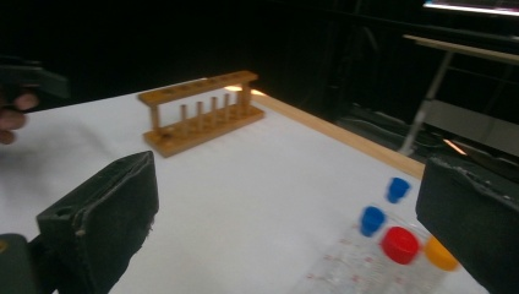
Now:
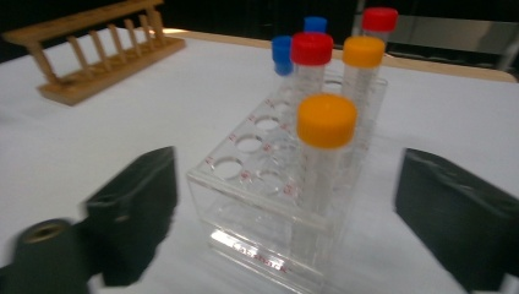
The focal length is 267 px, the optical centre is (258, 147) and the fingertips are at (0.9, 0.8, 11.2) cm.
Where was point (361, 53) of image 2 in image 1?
[443, 258]
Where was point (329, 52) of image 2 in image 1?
[415, 253]
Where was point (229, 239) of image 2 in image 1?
out of view
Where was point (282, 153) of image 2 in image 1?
out of view
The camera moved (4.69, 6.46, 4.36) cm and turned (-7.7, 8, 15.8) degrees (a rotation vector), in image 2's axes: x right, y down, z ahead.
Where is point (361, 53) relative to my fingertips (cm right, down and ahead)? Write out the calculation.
In image 1: (443, 258)
Lens distortion: small
Corrected for the turn = (443, 258) rotated by (7.7, -8, -15.8) degrees = (403, 168)
Disparity in y = 168 − 53 = 115 px
Pixels from centre = 168 − 147 = 21 px
Depth = (focal length × move down − pixels from centre × move ahead) / disparity = (267 × 6.46 − 21 × 4.36) / 115 = (1724.82 − 91.56) / 115 = 1633.26 / 115 = 14.2 cm
Right of the camera = (x − centre x) × depth / focal length = (361 − 258) × 14.2 / 267 = 5.5 cm
Down from the camera = (y − centre y) × depth / focal length = (53 − 147) × 14.2 / 267 = -5.0 cm
From the fingertips = (right, down, depth) − fingertips = (5.5, -5.0, 14.2) − (0.9, 0.8, 11.2) = (4.6, -5.8, 3.0) cm
Would closing now pinch that exact spot? no
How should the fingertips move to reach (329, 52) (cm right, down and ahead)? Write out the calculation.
In image 1: (415, 253)
Lens distortion: small
Corrected for the turn = (415, 253) rotated by (7.7, -8, -15.8) degrees = (380, 171)
Disparity in y = 171 − 52 = 119 px
Pixels from centre = 171 − 147 = 24 px
Depth = (focal length × move down − pixels from centre × move ahead) / disparity = (267 × 6.46 − 24 × 4.36) / 119 = (1724.82 − 104.64) / 119 = 1620.18 / 119 = 13.6 cm
Right of the camera = (x − centre x) × depth / focal length = (329 − 258) × 13.6 / 267 = 3.6 cm
Down from the camera = (y − centre y) × depth / focal length = (52 − 147) × 13.6 / 267 = -4.8 cm
From the fingertips = (right, down, depth) − fingertips = (3.6, -4.8, 13.6) − (0.9, 0.8, 11.2) = (2.7, -5.6, 2.4) cm
Would closing now pinch that exact spot? no
